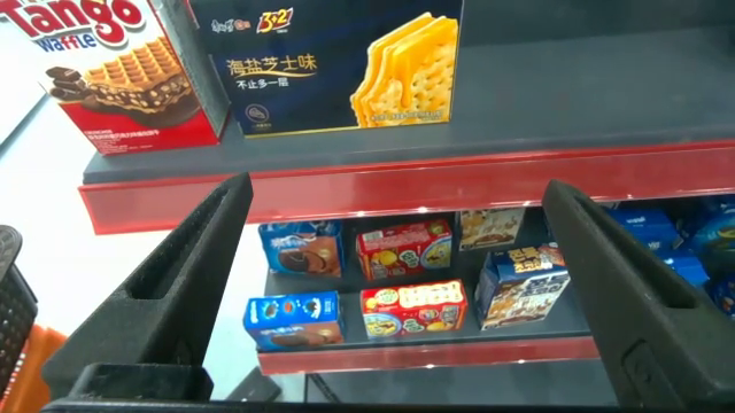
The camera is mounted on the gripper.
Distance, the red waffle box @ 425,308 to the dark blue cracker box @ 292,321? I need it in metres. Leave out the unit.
0.182

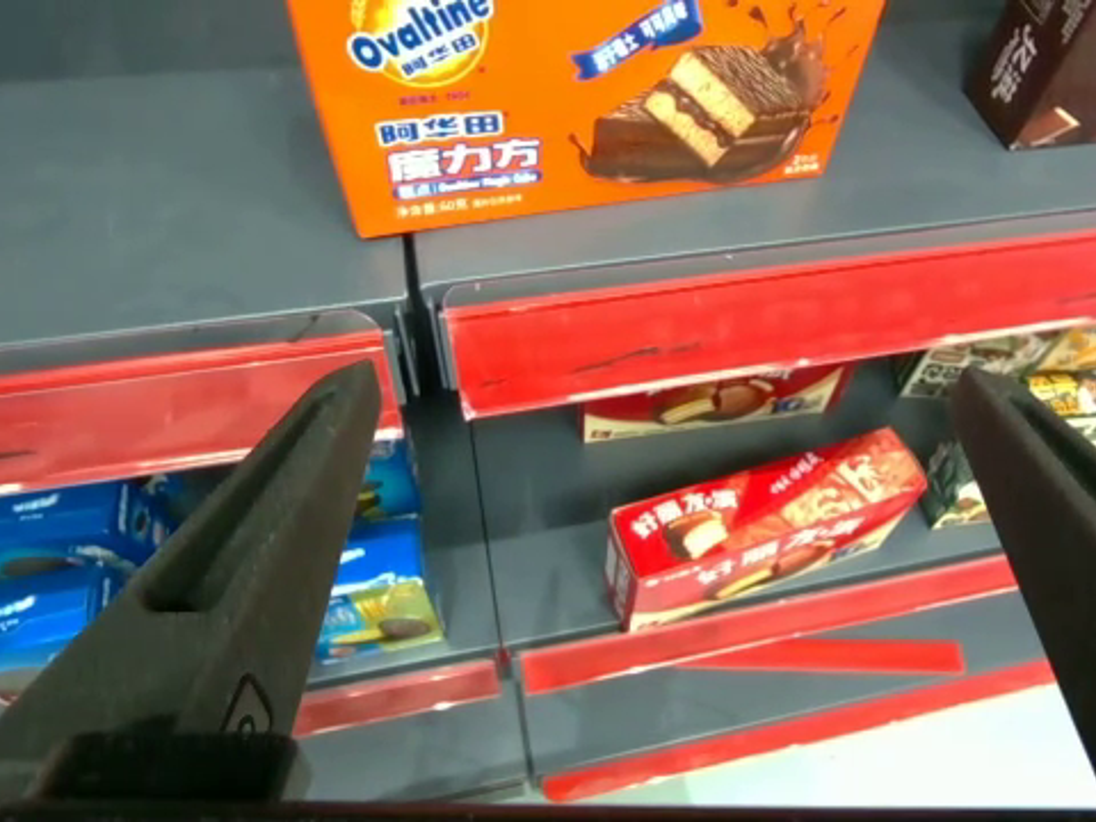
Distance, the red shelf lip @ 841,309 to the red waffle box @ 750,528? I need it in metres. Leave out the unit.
0.291

